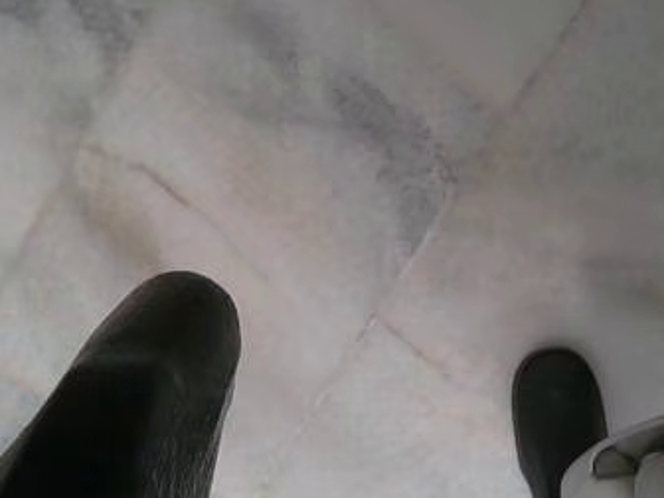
Query: 1600 mm — is the surface at column 332, row 170 closer than that to the camera?
Result: Yes
Query: Checking: how far is the surface at column 168, row 143 from my camera right now?
Result: The distance from the camera to the surface at column 168, row 143 is 651 mm.
Query: Along the viewing direction, how far away is the surface at column 623, row 497?
Result: Measured from the camera, the surface at column 623, row 497 is 302 mm away.
Query: What's the camera's distance to the surface at column 643, row 224?
Result: The distance from the camera to the surface at column 643, row 224 is 595 mm.
Query: i need the depth for the surface at column 546, row 447
Result: Along the camera's viewing axis, the surface at column 546, row 447 is 558 mm out.
